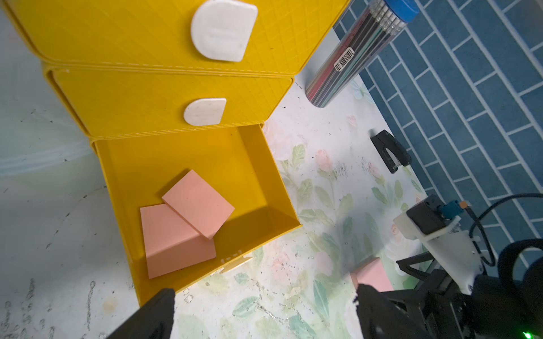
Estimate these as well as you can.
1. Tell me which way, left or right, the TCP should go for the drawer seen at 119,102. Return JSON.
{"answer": "left"}
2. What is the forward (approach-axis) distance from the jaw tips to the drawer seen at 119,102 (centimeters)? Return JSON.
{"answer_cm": 8.7}
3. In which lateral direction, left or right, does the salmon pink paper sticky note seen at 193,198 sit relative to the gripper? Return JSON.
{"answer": "left"}
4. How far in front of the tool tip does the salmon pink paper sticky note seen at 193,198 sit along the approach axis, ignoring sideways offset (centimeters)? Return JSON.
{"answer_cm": 15.0}
